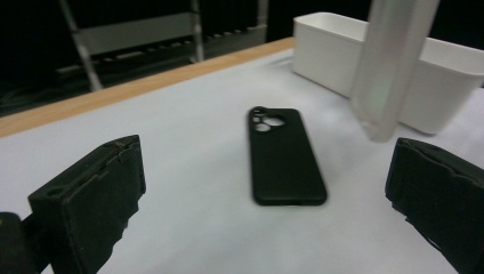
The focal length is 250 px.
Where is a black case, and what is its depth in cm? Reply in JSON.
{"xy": [282, 155], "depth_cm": 28.7}
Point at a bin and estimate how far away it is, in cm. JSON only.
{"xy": [440, 74], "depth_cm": 29.2}
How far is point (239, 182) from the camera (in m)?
0.269
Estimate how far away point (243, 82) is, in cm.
44.4
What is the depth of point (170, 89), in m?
0.422
